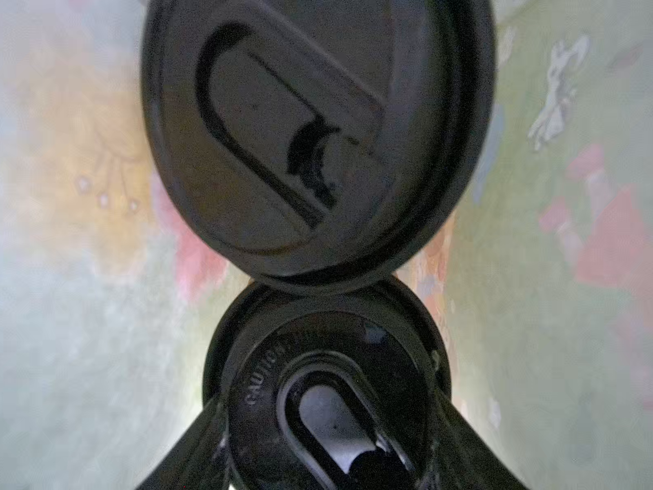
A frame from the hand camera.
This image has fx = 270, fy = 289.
what is distance of pixel (307,456) to the camera
Approx. 7.9 cm.
Between pixel (405,289) and pixel (343,96), which is further from where the shot was taken?
Pixel (405,289).
Compute the depth of pixel (309,65) in camera coordinates.
Approx. 6.1 cm.
Compute the depth of pixel (434,437) in camera coordinates.
Approx. 7.3 cm.
Need depth of pixel (197,464) from the camera.
Approx. 6.3 cm.
Depth of pixel (474,437) from the viewer?
Approx. 6.6 cm.
how far is pixel (434,437) from pixel (474,437) in real life
Approx. 1.1 cm.
